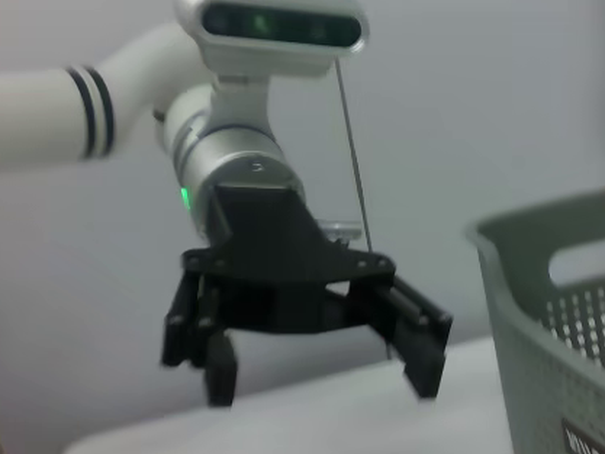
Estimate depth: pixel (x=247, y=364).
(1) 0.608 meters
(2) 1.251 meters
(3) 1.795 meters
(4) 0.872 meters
4
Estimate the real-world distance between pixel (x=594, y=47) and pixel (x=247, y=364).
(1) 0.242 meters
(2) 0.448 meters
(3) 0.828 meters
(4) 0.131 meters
2
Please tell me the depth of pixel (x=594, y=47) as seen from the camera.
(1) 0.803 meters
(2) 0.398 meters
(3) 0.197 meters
1
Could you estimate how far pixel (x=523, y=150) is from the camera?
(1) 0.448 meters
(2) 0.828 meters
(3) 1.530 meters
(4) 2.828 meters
2
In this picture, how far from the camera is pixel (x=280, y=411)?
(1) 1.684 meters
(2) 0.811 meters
2
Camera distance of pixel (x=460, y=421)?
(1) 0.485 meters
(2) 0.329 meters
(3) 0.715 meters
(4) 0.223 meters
3
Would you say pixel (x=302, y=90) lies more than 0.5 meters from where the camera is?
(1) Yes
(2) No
1
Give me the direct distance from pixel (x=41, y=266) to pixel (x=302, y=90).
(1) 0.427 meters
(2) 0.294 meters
2
